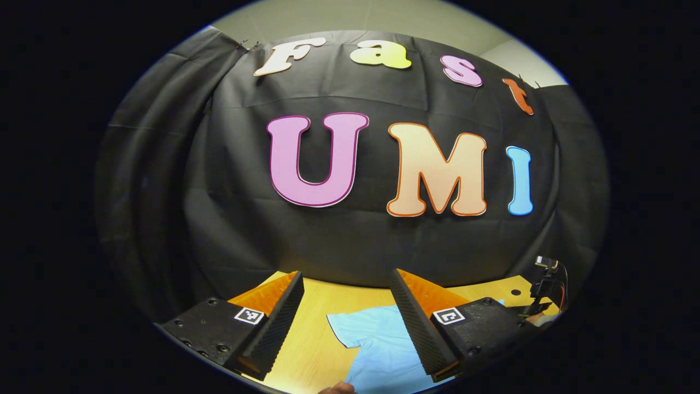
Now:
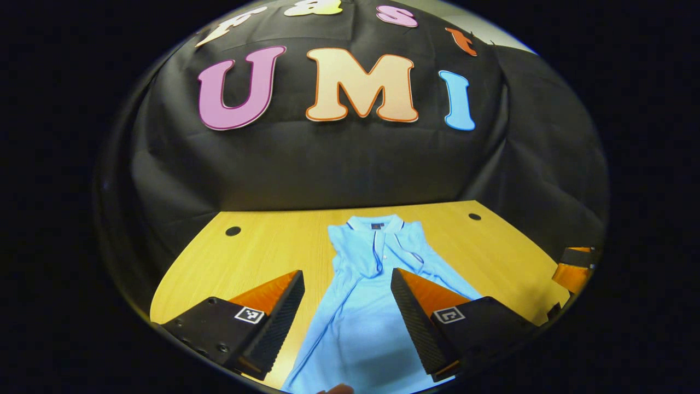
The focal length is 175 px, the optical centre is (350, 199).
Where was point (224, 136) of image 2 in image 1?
[298, 210]
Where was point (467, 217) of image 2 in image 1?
[509, 293]
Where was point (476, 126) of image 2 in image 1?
[533, 208]
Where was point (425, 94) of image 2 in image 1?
[493, 180]
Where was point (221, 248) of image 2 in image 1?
hidden
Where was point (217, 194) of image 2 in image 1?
[277, 256]
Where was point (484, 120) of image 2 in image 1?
[541, 196]
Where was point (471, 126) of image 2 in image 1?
[530, 208]
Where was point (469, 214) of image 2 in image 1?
[512, 290]
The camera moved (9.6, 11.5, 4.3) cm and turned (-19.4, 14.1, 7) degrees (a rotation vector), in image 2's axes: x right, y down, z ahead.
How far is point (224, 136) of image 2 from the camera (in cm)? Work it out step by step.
In image 1: (298, 210)
Lens distortion: too large to triangulate
Estimated depth: about 40.0 cm
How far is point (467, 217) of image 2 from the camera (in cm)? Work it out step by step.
In image 1: (509, 293)
Lens distortion: too large to triangulate
Estimated depth: about 51.5 cm
